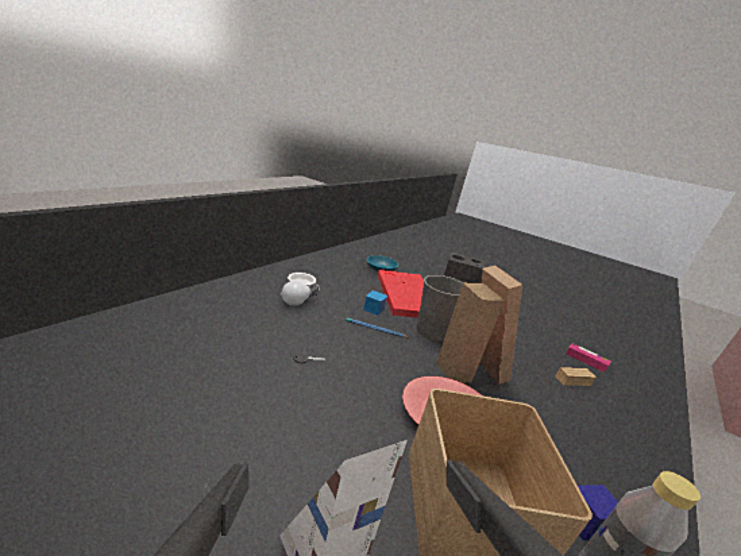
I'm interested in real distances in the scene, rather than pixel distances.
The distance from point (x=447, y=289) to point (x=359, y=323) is 0.197 meters.
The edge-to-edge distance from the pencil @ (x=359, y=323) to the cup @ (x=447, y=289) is 0.035 meters.
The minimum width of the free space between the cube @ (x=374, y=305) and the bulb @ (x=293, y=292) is 0.102 meters.
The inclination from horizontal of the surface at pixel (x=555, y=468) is 89 degrees.
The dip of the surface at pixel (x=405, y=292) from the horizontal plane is 0 degrees.
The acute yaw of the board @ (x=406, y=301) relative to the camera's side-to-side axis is 82 degrees.
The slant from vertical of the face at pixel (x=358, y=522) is 0 degrees.
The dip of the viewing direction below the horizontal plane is 23 degrees.
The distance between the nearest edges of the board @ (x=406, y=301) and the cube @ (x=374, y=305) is 0.015 meters.
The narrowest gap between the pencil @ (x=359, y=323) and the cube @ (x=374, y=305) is 0.057 meters.
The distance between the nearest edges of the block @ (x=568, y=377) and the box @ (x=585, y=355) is 0.064 meters.
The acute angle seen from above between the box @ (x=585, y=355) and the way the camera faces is 55 degrees.
